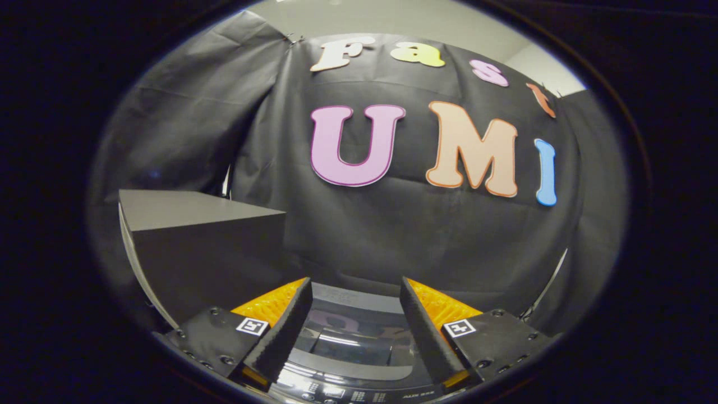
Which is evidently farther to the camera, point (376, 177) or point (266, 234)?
point (376, 177)

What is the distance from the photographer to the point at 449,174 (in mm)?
445

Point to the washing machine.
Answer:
[350,342]

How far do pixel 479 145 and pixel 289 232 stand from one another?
68.1cm

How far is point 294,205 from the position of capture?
58.0 cm

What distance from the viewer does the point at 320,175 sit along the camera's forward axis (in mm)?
544

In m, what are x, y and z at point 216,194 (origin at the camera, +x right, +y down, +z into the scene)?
(-0.549, -0.064, 0.527)

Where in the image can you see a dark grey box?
(196, 235)

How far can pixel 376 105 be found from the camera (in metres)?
0.48

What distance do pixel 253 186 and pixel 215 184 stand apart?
159 mm

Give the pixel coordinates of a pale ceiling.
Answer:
(392, 17)

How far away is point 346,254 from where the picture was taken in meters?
0.54

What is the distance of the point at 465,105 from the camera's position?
0.43 m

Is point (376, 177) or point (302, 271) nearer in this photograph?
point (376, 177)

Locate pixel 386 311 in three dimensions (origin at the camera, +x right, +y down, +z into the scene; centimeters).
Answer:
(5.0, 25.6, 34.1)

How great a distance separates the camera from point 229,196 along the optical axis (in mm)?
582

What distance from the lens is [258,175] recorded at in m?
0.58

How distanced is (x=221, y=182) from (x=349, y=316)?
664 mm

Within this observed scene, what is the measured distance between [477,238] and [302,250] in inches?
22.01

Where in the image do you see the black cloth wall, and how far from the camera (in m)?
[392, 241], 0.512 m

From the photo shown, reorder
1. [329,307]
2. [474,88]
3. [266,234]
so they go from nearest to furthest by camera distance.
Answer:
1. [266,234]
2. [329,307]
3. [474,88]
